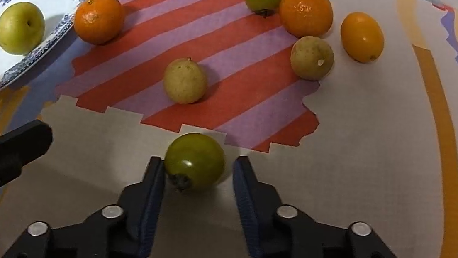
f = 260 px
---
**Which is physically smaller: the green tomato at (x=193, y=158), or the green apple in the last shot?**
The green tomato

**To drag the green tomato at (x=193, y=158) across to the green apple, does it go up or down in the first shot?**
Up

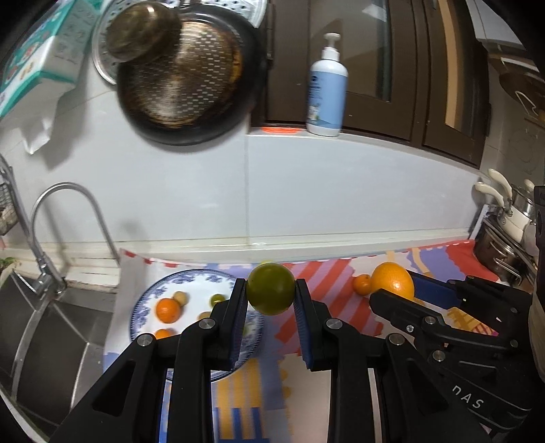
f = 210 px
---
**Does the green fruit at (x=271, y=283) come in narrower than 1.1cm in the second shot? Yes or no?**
No

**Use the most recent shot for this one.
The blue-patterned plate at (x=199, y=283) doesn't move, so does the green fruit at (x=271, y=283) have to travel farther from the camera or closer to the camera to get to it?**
Farther

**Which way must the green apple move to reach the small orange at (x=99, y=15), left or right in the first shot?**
Right

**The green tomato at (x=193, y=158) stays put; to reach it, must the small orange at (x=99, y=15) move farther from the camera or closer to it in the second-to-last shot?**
Closer

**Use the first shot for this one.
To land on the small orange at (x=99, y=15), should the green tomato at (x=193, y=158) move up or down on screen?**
Up

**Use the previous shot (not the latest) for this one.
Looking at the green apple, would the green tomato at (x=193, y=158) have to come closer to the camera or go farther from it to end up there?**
Farther

